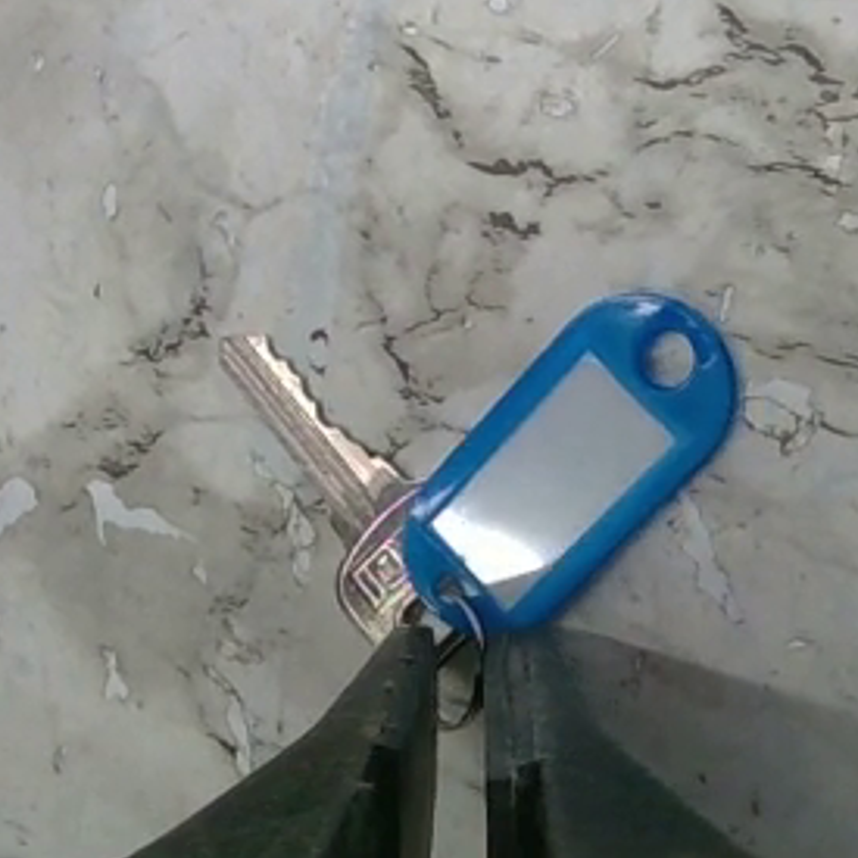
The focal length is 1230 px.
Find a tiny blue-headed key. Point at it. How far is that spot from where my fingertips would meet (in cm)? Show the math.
Where the fingertips would meet: at (464, 653), depth ≈ 14.9 cm
Tiny blue-headed key: at (616, 416), depth ≈ 14.0 cm
Ahead = object depth − fingertip depth = 14.0 − 14.9 = -0.9 cm
Right of the fingertips ≈ 1.8 cm
Down from the fingertips ≈ -2.8 cm
Straight-line distance = √(ahead² + right² + down²) = √((-0.9)² + 1.8² + (-2.8)²) = 3.4 cm
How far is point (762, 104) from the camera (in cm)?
13.1
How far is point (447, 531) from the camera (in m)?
0.151
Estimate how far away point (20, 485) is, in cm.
18.9
